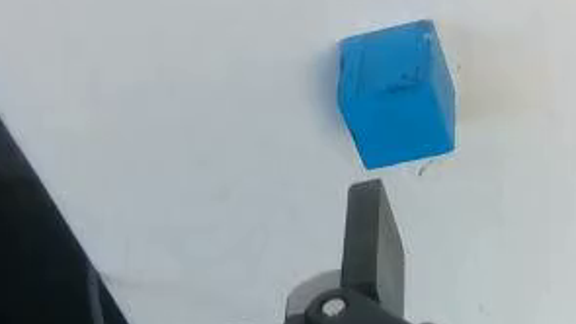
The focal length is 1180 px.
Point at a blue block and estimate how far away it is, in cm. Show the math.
Location: (399, 92)
Endpoints: (381, 30), (410, 160)
Span in pixels = sqrt((410 - 381)^2 + (160 - 30)^2) = 133 px
Real span: about 6.7 cm
Distance from the camera = focal length * real span / span in pixels = 1180 * 6.7 / 133 = 59.4 cm
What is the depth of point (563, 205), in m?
0.70
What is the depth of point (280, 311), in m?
0.78
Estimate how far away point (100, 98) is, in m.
0.65
